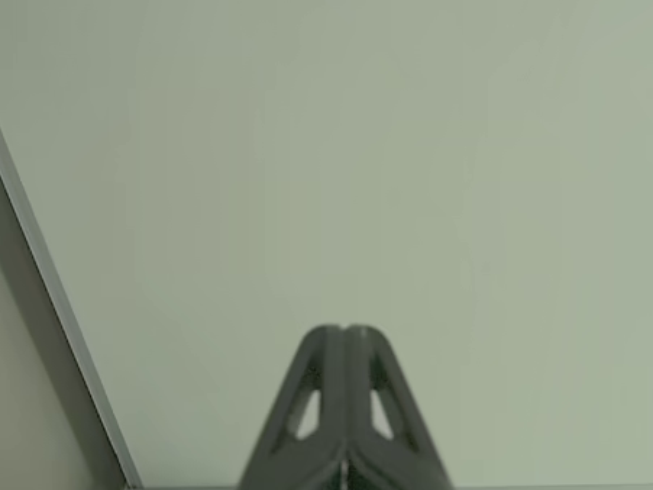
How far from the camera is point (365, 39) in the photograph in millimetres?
620

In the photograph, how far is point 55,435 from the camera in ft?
2.882

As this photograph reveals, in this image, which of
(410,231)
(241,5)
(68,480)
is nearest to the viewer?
(241,5)

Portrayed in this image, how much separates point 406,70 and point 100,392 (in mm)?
527

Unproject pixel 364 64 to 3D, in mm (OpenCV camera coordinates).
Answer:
(33, -156, 630)

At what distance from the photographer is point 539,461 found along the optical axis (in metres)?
0.837

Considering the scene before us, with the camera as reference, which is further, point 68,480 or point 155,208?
point 68,480

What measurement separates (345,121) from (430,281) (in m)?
0.190

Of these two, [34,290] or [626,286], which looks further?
[34,290]

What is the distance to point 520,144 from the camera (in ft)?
2.132

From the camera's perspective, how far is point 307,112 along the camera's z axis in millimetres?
657

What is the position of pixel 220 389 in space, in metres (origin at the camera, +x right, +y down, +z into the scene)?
(-0.125, 0.171, 0.832)

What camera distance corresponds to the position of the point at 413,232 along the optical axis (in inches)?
27.76

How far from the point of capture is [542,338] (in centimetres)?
75.1

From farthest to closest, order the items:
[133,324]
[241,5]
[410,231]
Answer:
1. [133,324]
2. [410,231]
3. [241,5]

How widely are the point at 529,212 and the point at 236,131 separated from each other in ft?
0.941

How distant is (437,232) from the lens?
0.702 metres

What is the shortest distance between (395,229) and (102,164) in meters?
0.296

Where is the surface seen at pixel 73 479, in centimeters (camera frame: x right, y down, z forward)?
(-33.2, 30.7, 90.2)

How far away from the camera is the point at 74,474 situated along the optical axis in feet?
2.986

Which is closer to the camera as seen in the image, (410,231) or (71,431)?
(410,231)

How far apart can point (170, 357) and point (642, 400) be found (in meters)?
0.538

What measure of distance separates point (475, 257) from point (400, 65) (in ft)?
0.672
